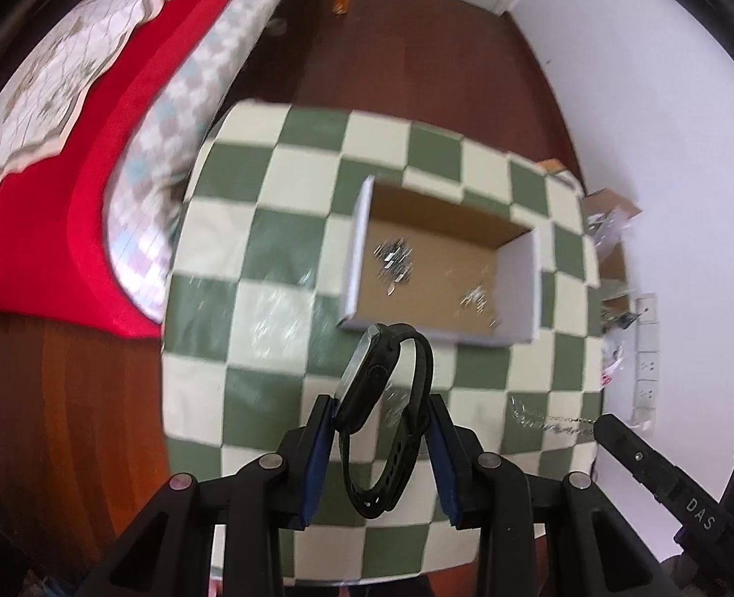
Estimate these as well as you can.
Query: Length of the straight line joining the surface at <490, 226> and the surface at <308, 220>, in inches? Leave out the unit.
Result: 7.4
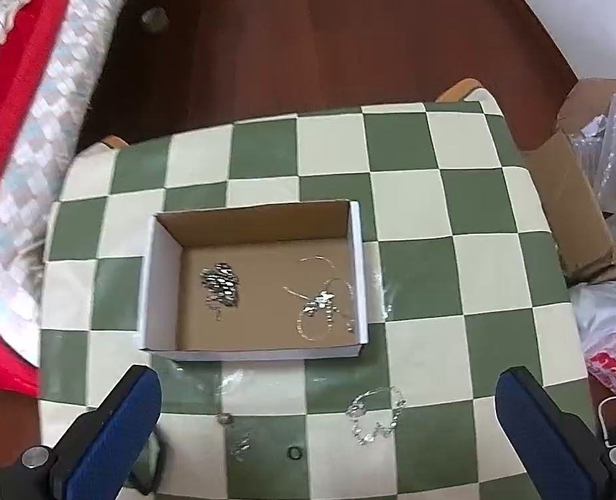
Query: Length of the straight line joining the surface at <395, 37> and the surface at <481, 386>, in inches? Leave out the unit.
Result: 44.0
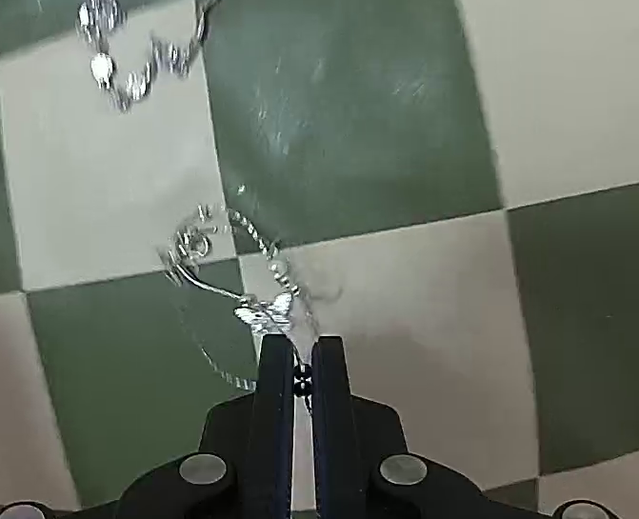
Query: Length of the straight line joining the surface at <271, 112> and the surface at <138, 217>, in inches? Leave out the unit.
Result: 2.0
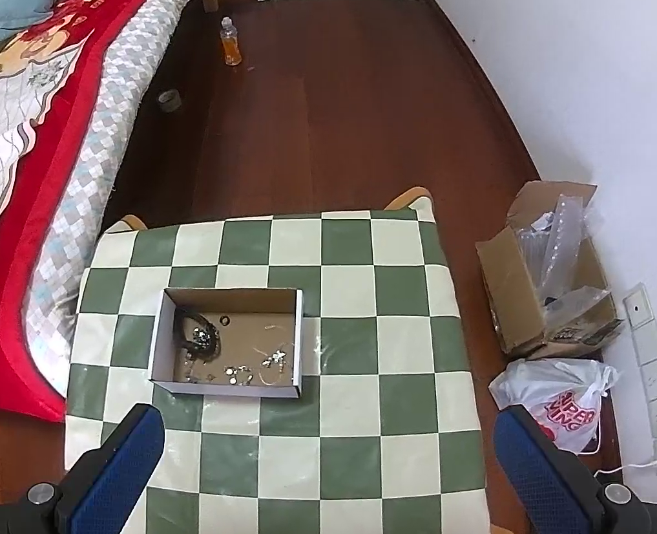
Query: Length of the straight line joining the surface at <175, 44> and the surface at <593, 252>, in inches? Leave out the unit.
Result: 79.1
